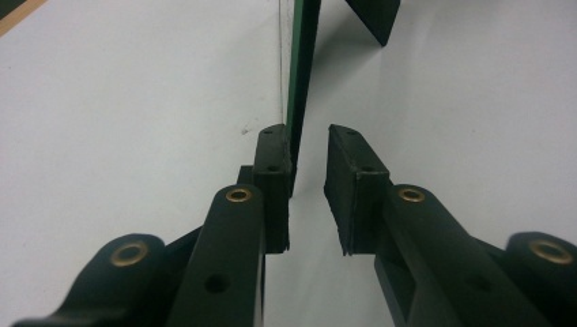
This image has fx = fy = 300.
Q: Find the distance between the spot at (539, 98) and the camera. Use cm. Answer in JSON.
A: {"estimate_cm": 15.3}
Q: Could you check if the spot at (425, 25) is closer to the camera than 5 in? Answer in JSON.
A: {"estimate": false}
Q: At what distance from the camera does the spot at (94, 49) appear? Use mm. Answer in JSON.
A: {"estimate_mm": 249}
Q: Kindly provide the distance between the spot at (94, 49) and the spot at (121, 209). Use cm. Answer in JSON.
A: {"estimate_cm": 16.6}
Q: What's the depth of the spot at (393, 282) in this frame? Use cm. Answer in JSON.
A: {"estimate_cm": 7.1}
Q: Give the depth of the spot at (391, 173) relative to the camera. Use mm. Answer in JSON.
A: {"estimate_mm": 146}
